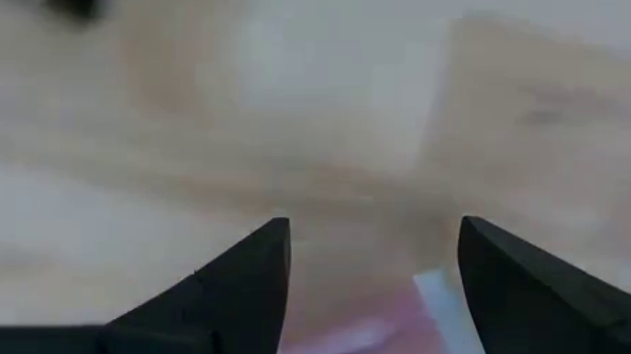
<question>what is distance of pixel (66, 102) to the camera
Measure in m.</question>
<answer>0.114 m</answer>
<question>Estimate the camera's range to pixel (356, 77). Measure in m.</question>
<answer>0.114 m</answer>
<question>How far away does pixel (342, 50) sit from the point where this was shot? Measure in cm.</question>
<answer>11.3 cm</answer>
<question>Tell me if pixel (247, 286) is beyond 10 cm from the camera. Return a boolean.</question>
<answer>False</answer>
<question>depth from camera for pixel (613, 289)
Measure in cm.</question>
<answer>6.8 cm</answer>
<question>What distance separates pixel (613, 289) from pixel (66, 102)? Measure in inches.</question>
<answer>4.9 in</answer>
